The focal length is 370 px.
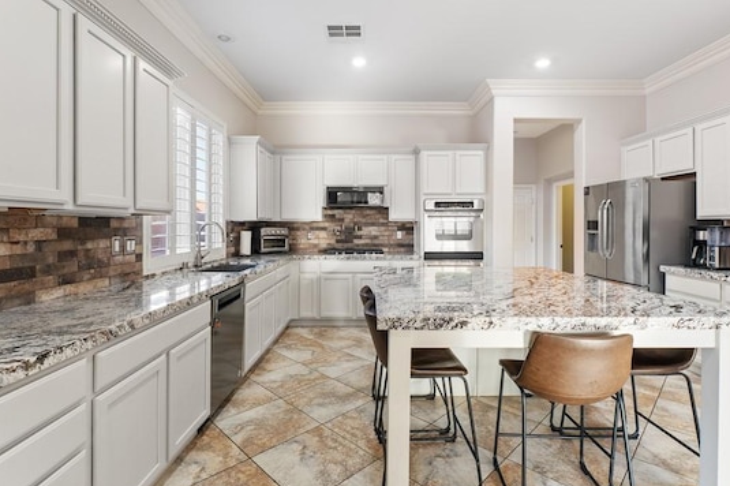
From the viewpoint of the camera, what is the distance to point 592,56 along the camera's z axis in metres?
3.79

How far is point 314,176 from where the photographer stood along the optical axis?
496 cm

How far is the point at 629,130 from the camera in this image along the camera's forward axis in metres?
4.56

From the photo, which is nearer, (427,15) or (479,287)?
(479,287)

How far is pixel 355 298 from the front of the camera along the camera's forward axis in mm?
4744

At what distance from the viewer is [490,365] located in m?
2.83

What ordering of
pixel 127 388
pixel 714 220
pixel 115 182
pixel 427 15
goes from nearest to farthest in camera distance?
pixel 127 388 → pixel 115 182 → pixel 427 15 → pixel 714 220

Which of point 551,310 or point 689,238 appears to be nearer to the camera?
point 551,310

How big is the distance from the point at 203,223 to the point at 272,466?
2.09 meters

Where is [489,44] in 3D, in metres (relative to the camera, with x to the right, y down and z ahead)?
(1.17, -1.89, 3.50)

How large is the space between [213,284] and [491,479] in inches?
74.7

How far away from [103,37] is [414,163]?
391 centimetres

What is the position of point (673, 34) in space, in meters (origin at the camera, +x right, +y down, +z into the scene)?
(2.75, -1.87, 3.39)

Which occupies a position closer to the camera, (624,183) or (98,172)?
(98,172)

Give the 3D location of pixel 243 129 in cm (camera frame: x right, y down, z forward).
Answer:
(-157, -147, 460)

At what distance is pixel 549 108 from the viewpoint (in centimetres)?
454

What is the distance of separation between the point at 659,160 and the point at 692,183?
0.40 m

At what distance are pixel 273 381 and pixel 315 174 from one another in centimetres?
279

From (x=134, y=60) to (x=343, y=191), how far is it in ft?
10.5

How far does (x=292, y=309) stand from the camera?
4.61m

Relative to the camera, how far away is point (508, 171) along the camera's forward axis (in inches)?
181

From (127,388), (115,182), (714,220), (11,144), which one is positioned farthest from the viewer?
(714,220)

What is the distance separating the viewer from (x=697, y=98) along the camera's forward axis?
393 centimetres
